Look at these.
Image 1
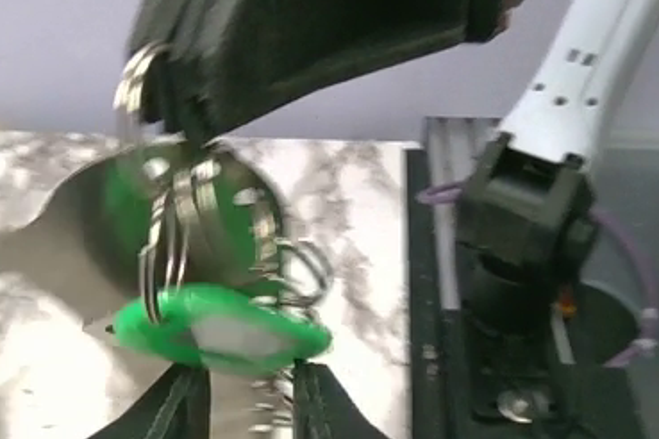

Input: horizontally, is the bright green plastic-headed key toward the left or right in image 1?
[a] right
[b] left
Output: [b]
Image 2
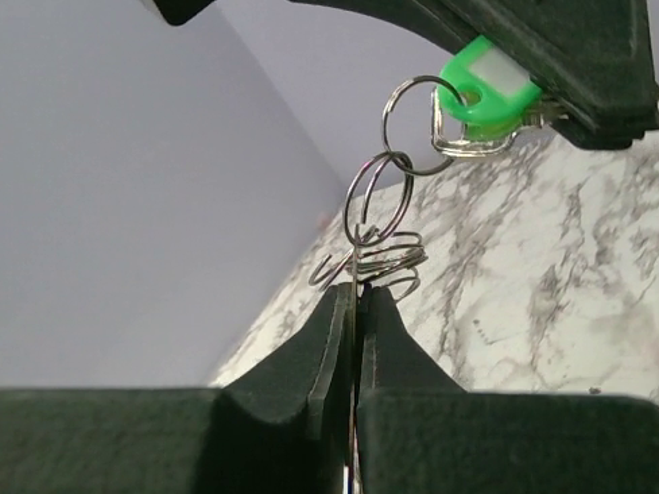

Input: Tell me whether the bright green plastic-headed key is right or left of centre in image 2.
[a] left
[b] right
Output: [b]
